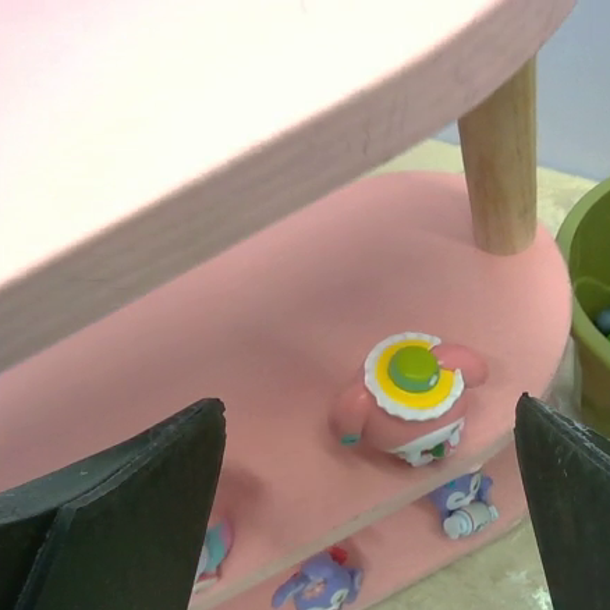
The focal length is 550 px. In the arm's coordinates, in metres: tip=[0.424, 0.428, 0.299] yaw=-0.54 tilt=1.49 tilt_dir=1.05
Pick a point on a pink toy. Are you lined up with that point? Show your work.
Pink toy: at (405, 403)
Spot straight below the gripper: (366, 408)
Gap right in the picture ≈ 0.005 m
Gap up in the picture ≈ 0.015 m
Picture right, in the arm's axes = (cos(yaw), sin(yaw)) = (cos(-0.54), sin(-0.54)) = (0.858, -0.514)
Picture up, in the arm's axes = (-sin(yaw), cos(yaw)) = (0.514, 0.858)
Move = gap right × picture right + gap up × picture up = 0.005 × (0.858, -0.514) + 0.015 × (0.514, 0.858) = (0.012, 0.010) m
New position = tip + move = (0.424, 0.428) + (0.012, 0.010) = (0.436, 0.438) m
Distance to move = √(0.012² + 0.010²) = 0.016 m
Lined up (within 0.02 m)? 0.016 < 0.02, so yes
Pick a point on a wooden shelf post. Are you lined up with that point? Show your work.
Wooden shelf post: at (497, 133)
Spot straight below the gripper: (366, 408)
Gap right in the picture ≈ 0.049 m
Gap up in the picture ≈ 0.110 m
Picture right, in the arm's axes = (cos(yaw), sin(yaw)) = (cos(-0.54), sin(-0.54)) = (0.858, -0.514)
Picture up, in the arm's axes = (-sin(yaw), cos(yaw)) = (0.514, 0.858)
Move = gap right × picture right + gap up × picture up = 0.049 × (0.858, -0.514) + 0.110 × (0.514, 0.858) = (0.099, 0.069) m
New position = tip + move = (0.424, 0.428) + (0.099, 0.069) = (0.523, 0.497) m
Distance to move = √(0.099² + 0.069²) = 0.121 m
Lined up (within 0.02 m)? 0.121 ≥ 0.02, so no
